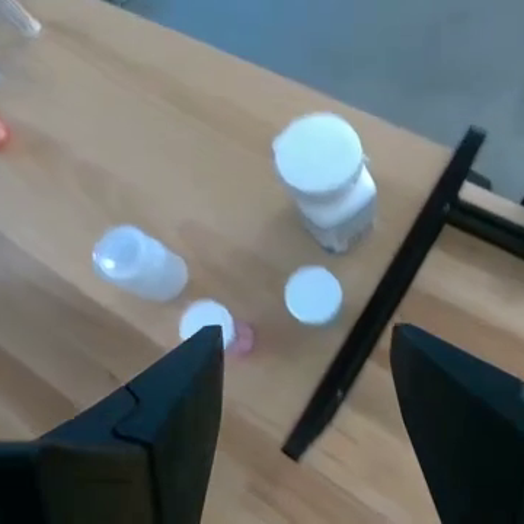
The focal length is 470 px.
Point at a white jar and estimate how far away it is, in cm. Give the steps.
Pixel: (320, 160)
Edge pixels: (294, 198), (364, 163)
Size in pixels = sqrt((364 - 294)^2 + (198 - 163)^2) = 78 px
Real size ≈ 3.5 cm
Distance from the camera = focal length * real size / size in pixels = 470 * 3.5 / 78 = 21.1 cm
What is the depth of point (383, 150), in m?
0.295
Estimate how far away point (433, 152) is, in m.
0.288
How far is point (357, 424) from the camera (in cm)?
40.7
